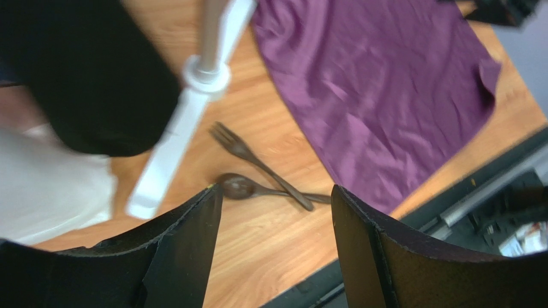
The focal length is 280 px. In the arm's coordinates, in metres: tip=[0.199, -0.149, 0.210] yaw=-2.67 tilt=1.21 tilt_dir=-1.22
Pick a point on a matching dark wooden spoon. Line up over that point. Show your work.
Matching dark wooden spoon: at (242, 188)
Where the gripper would land: (226, 222)
Gap right in the image ~ 0.015 m
Gap up in the image ~ 0.037 m
Image right, in the arm's axes = (cos(yaw), sin(yaw)) = (cos(-2.67), sin(-2.67)) = (-0.891, -0.454)
Image up, in the arm's axes = (-sin(yaw), cos(yaw)) = (0.454, -0.891)
Move = gap right * image right + gap up * image up = 0.015 * (-0.891, -0.454) + 0.037 * (0.454, -0.891) = (0.003, -0.040) m
Goal = tip + move = (0.199, -0.149) + (0.003, -0.040) = (0.202, -0.189) m
Distance to move = sqrt(0.003**2 + (-0.040)**2) = 0.040 m
Lined up already (within 0.02 m)? 0.040 >= 0.02, so no
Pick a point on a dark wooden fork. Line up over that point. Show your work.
Dark wooden fork: at (227, 138)
Where the gripper would land: (226, 222)
Gap right in the image ~ -0.005 m
Gap up in the image ~ 0.104 m
Image right, in the arm's axes = (cos(yaw), sin(yaw)) = (cos(-2.67), sin(-2.67)) = (-0.891, -0.454)
Image up, in the arm's axes = (-sin(yaw), cos(yaw)) = (0.454, -0.891)
Move = gap right * image right + gap up * image up = -0.005 * (-0.891, -0.454) + 0.104 * (0.454, -0.891) = (0.052, -0.090) m
Goal = tip + move = (0.199, -0.149) + (0.052, -0.090) = (0.251, -0.239) m
Distance to move = sqrt(0.052**2 + (-0.090)**2) = 0.104 m
Lined up already (within 0.02 m)? 0.104 >= 0.02, so no
